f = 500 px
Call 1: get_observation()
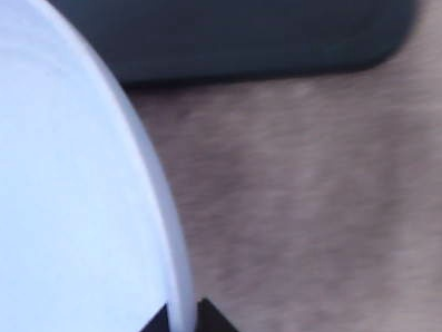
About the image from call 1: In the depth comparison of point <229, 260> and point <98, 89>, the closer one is point <98, 89>.
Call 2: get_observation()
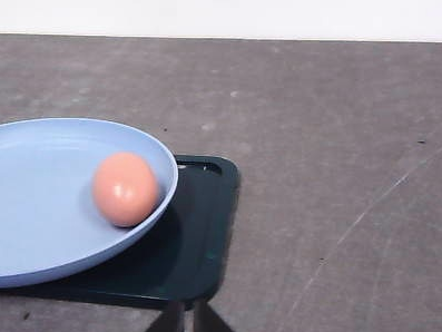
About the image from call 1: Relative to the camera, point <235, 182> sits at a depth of 23.1 centimeters.
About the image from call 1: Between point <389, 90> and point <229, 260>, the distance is 9.7 centimeters.
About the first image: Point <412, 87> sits 20.8 centimeters from the camera.
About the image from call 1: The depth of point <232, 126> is 23.7 centimeters.
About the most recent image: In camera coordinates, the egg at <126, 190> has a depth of 31.3 centimeters.
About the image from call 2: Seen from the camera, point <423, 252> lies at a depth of 32.9 centimeters.
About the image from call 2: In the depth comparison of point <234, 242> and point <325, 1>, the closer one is point <234, 242>.
